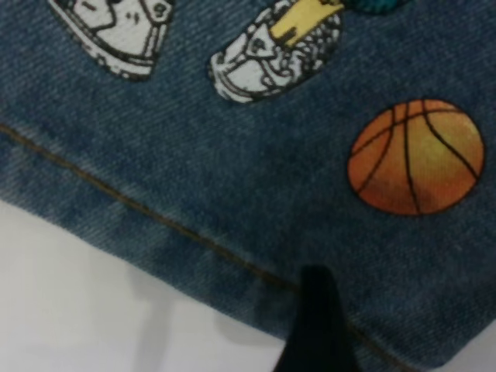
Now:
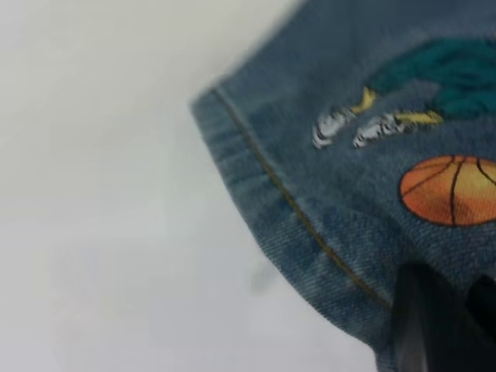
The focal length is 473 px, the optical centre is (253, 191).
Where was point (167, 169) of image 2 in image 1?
out of view
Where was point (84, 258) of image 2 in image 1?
out of view
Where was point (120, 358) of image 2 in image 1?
out of view
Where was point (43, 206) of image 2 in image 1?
out of view
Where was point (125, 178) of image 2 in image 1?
out of view
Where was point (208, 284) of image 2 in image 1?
out of view
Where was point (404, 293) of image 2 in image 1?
on the gripper
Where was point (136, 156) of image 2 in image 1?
out of view
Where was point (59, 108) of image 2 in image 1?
out of view
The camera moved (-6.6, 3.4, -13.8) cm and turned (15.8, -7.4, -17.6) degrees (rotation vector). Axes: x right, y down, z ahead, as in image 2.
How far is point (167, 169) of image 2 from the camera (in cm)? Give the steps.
In image 1: out of view, so can't triangulate
Depth ≈ 29.4 cm
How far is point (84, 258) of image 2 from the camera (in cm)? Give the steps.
In image 1: out of view, so can't triangulate
Depth ≈ 32.4 cm
